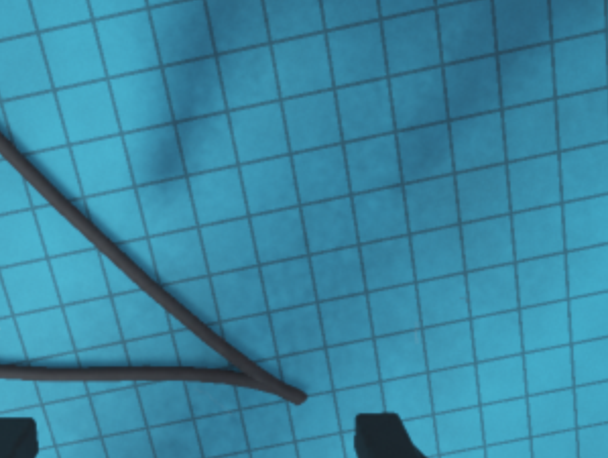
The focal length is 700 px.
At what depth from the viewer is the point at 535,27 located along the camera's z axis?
0.224 metres

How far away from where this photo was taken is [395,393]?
24.5 centimetres

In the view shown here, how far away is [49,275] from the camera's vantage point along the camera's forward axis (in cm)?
22.3

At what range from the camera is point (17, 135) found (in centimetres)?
21.2
